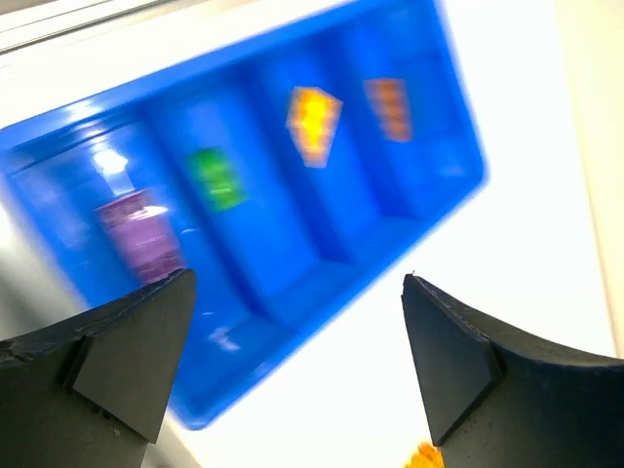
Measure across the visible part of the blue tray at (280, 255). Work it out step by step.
Real span ≈ 19.2 cm
Edges: (205, 55), (308, 336)
Span in the image = √((308 - 205)² + (336 - 55)²) = 299 px
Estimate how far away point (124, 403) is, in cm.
9.6
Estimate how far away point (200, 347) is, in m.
0.305
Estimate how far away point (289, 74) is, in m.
0.331
